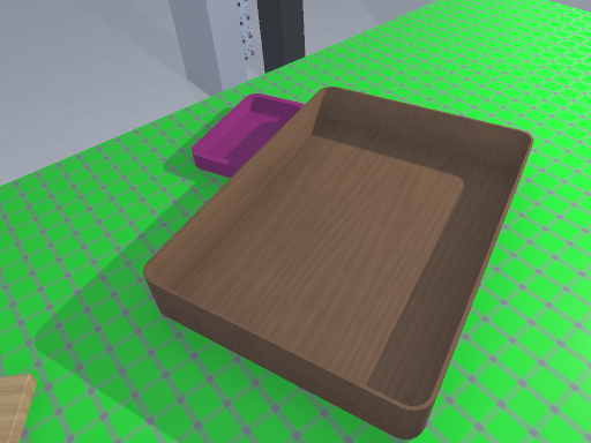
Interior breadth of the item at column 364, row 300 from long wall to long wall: 225 mm
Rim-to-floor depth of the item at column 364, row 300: 43 mm
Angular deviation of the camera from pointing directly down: 45°
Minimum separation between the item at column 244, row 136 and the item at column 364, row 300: 10 mm
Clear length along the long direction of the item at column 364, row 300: 309 mm
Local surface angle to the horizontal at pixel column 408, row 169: 0°
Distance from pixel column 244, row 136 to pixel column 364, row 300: 263 mm
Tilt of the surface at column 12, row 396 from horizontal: 0°
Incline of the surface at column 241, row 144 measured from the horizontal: 0°
